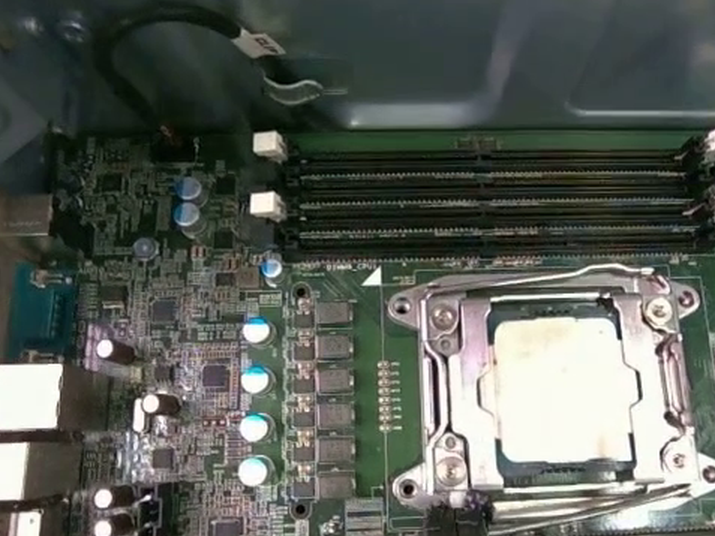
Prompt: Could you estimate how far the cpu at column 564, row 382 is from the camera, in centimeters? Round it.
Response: roughly 18 cm

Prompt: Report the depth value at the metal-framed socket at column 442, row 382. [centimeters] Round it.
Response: roughly 18 cm

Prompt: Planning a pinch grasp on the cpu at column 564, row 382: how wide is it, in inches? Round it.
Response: roughly 2 in

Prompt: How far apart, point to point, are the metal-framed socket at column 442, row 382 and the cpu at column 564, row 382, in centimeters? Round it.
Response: roughly 4 cm

